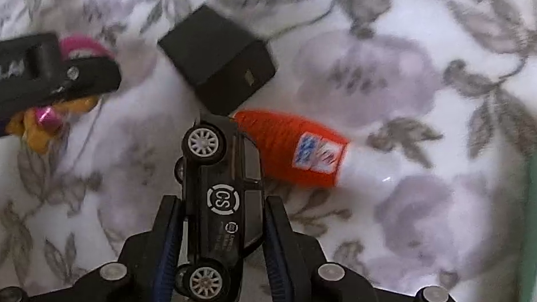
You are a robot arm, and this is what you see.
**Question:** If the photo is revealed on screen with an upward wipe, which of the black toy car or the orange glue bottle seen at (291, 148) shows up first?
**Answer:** the black toy car

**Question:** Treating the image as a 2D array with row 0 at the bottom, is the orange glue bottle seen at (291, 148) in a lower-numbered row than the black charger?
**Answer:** yes

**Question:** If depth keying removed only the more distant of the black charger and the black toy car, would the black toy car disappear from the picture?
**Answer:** no

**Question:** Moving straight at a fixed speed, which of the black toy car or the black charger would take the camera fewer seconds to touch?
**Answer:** the black toy car

